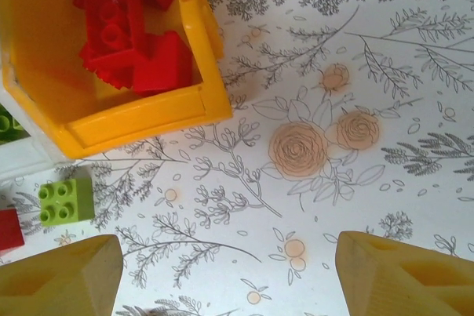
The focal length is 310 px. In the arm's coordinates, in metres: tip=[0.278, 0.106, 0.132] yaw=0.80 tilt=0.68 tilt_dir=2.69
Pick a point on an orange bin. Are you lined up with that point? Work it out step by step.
Orange bin: pixel (89, 118)
Going straight down, the gripper lands at: (270, 217)
Offset right in the image ~ -0.107 m
Offset up in the image ~ 0.066 m
Image right, in the arm's axes = (cos(yaw), sin(yaw)) = (cos(0.80), sin(0.80)) = (0.697, 0.717)
Image up, in the arm's axes = (-sin(yaw), cos(yaw)) = (-0.717, 0.697)
Move = offset right * image right + offset up * image up = -0.107 * (0.697, 0.717) + 0.066 * (-0.717, 0.697) = (-0.122, -0.031) m
Target = tip + move = (0.278, 0.106) + (-0.122, -0.031) = (0.156, 0.075) m
Length of the move = sqrt((-0.122)**2 + (-0.031)**2) = 0.126 m
Lined up (within 0.02 m)? 0.126 >= 0.02, so no
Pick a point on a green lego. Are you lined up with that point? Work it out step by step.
Green lego: pixel (67, 201)
Going straight down, the gripper lands at: (270, 217)
Offset right in the image ~ -0.145 m
Offset up in the image ~ 0.013 m
Image right, in the arm's axes = (cos(yaw), sin(yaw)) = (cos(0.80), sin(0.80)) = (0.697, 0.717)
Image up, in the arm's axes = (-sin(yaw), cos(yaw)) = (-0.717, 0.697)
Move = offset right * image right + offset up * image up = -0.145 * (0.697, 0.717) + 0.013 * (-0.717, 0.697) = (-0.110, -0.095) m
Target = tip + move = (0.278, 0.106) + (-0.110, -0.095) = (0.168, 0.011) m
Length of the move = sqrt((-0.110)**2 + (-0.095)**2) = 0.145 m
Lined up (within 0.02 m)? 0.145 >= 0.02, so no
